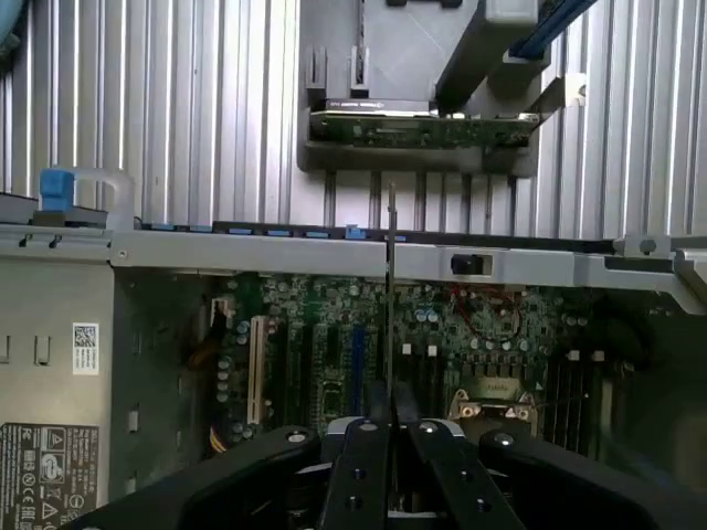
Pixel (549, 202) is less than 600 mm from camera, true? yes
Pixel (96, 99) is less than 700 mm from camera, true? yes
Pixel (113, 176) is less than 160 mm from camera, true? no
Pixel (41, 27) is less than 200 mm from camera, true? no
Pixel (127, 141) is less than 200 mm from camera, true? no
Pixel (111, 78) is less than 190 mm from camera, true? no
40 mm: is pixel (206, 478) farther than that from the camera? yes
